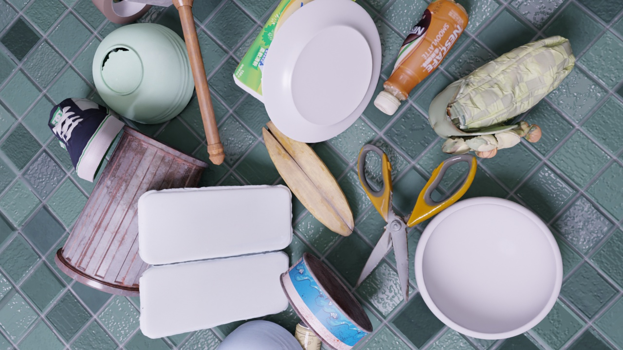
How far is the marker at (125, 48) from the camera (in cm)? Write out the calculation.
Edge pixels: (113, 48), (184, 48)
Physical size across the view ≈ 10.9 cm
Size in the image = 184 - 113 = 71 px
Focal length ≈ 450 px
Distance = focal length · physical size / size in the image = 450 · 10.9 / 71 = 69.1 cm
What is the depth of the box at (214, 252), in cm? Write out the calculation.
Edge pixels: (138, 238), (292, 238)
Physical size across the view ≈ 20.1 cm
Size in the image = 292 - 138 = 154 px
Distance = focal length · physical size / size in the image = 450 · 20.1 / 154 = 58.7 cm
